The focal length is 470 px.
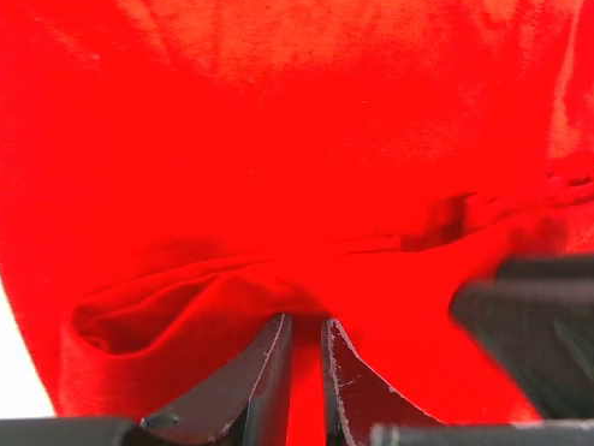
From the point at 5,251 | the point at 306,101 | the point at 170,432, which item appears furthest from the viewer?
the point at 306,101

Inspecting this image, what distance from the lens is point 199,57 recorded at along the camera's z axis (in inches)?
4.91

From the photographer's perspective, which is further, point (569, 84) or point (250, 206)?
point (569, 84)

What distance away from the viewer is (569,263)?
0.509ft

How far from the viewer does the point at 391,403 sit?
0.257 feet

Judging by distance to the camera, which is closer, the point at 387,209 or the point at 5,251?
the point at 5,251

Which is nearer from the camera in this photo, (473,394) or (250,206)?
(250,206)

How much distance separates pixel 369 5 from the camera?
14.1 centimetres

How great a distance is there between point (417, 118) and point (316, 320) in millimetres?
73

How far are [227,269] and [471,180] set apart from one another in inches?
3.68

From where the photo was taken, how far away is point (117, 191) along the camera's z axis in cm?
12.2

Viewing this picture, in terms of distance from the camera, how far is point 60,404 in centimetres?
12.3

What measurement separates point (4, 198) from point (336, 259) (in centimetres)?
8.8

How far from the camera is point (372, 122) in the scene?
0.146 metres

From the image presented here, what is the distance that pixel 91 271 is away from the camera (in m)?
0.123

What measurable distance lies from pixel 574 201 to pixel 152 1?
0.176 meters

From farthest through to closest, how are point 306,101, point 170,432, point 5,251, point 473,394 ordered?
point 473,394, point 306,101, point 5,251, point 170,432

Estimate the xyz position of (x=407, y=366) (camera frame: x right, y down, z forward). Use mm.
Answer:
(41, 53, 168)

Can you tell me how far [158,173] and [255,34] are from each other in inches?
1.79

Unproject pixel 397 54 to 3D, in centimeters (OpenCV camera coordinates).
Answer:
(3.2, -5.3, 14.8)

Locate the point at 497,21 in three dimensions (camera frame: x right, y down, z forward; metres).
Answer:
(0.071, -0.072, 0.164)

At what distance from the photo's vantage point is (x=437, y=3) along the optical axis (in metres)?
0.151

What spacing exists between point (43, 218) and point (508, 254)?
0.509 feet
